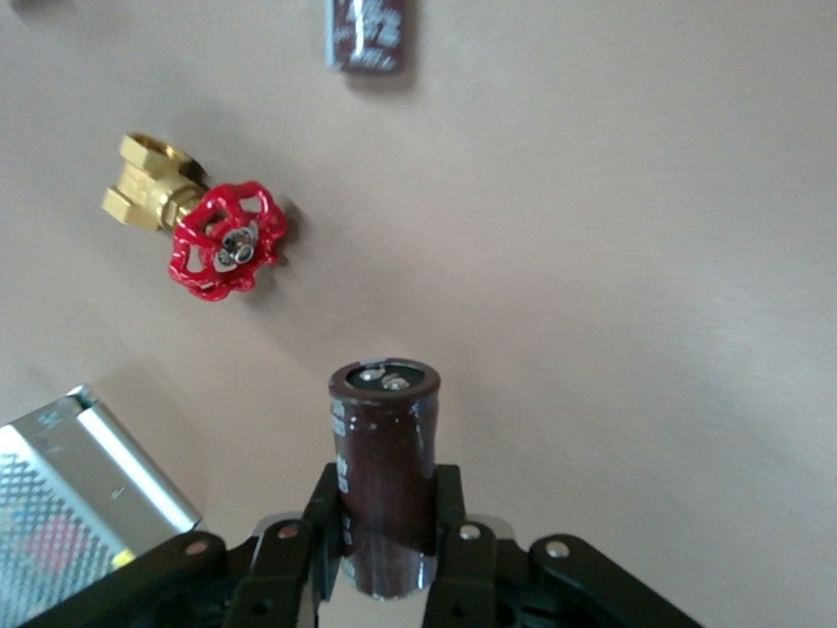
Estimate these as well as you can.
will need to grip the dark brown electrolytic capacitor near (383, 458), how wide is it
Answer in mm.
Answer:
27mm
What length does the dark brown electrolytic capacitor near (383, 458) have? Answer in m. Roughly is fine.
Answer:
0.07m
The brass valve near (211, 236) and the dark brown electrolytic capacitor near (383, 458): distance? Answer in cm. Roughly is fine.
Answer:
11cm
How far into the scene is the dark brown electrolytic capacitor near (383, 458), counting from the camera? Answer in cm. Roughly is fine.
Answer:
13cm
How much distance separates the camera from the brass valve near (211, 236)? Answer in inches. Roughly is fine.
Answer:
7in
